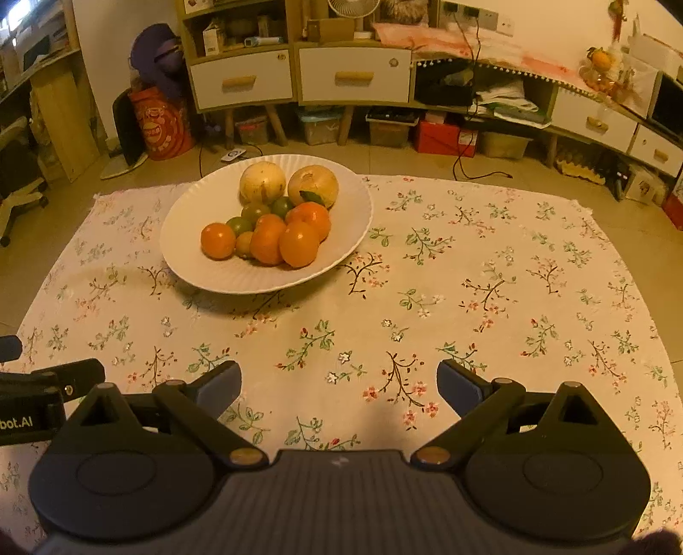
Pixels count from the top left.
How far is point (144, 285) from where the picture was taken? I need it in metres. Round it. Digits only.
0.28

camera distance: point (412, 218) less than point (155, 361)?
no

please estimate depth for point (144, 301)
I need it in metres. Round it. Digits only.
0.28

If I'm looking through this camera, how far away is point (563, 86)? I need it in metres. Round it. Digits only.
0.73

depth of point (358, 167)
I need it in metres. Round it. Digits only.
1.02

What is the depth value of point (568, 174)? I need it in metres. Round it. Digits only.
1.02

